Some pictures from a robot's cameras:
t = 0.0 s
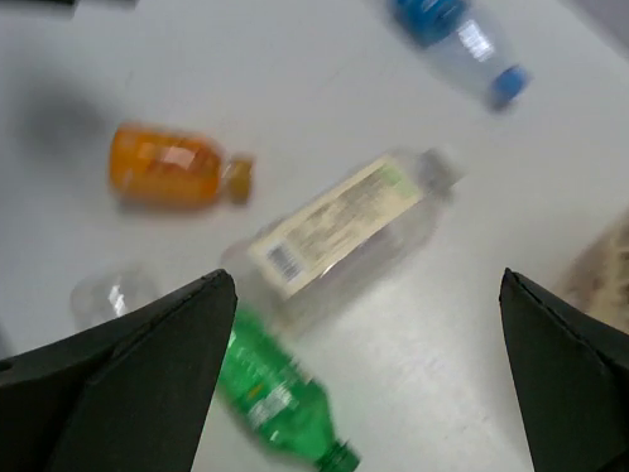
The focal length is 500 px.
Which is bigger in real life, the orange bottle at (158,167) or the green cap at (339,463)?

orange bottle

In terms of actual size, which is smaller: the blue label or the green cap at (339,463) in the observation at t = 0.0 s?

green cap

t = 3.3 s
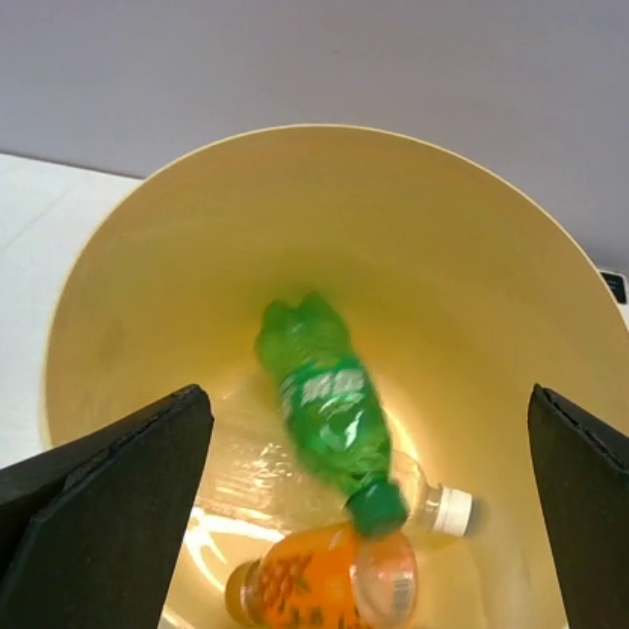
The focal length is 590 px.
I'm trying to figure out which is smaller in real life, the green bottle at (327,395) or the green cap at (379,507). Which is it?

green cap

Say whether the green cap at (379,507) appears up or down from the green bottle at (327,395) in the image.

down

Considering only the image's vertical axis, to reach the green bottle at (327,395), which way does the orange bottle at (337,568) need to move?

up

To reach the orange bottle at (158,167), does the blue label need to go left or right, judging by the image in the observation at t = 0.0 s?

left

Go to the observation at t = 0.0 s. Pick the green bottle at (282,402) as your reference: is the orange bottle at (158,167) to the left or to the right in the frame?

left

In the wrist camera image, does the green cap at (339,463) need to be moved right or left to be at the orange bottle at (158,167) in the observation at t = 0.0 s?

left

